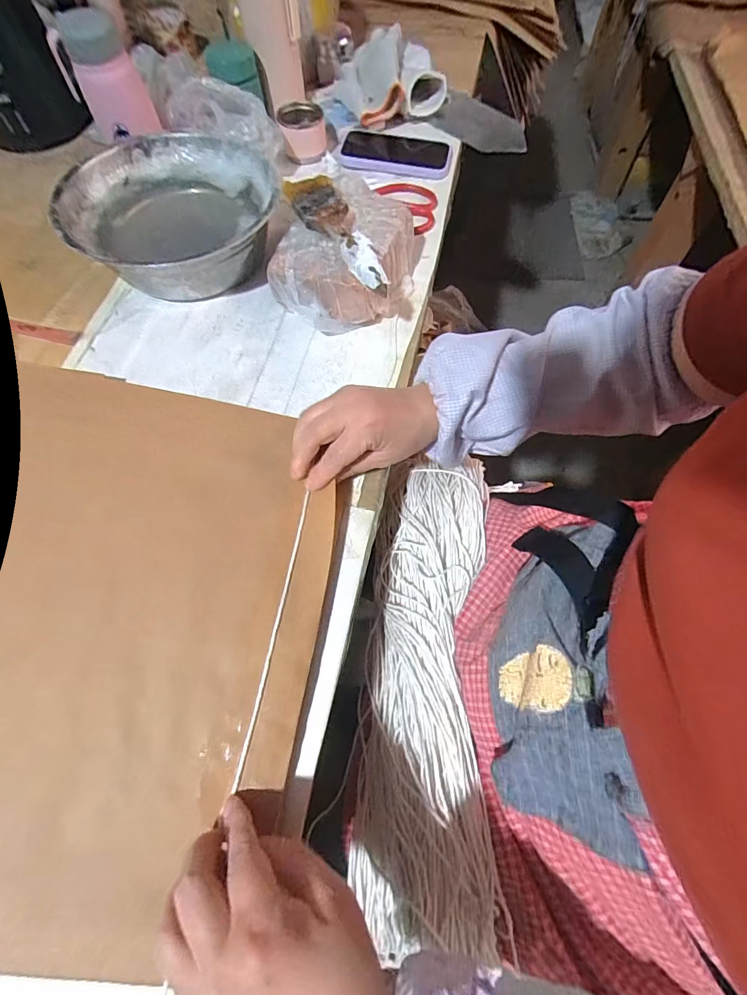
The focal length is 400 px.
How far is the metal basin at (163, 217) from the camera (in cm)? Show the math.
Endpoints: (48, 210), (272, 210)
Physical size ≈ 25.6 cm
Apparent size = 272 - 48 = 224 px
Depth = focal length * physical size / apparent size = 400 * 25.6 / 224 = 45.7 cm
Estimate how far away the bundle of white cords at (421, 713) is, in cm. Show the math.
Endpoints: (408, 470), (430, 949)
Physical size ≈ 44.7 cm
Apparent size = sqrt((430 - 408)^2 + (949 - 470)^2) = 480 px
Depth = focal length * physical size / apparent size = 400 * 44.7 / 480 = 37.2 cm
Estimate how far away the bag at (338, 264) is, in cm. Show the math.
Endpoints: (400, 201), (314, 328)
Physical size ≈ 16.6 cm
Apparent size = sqrt((400 - 314)^2 + (328 - 201)^2) = 153 px
Depth = focal length * physical size / apparent size = 400 * 16.6 / 153 = 43.4 cm
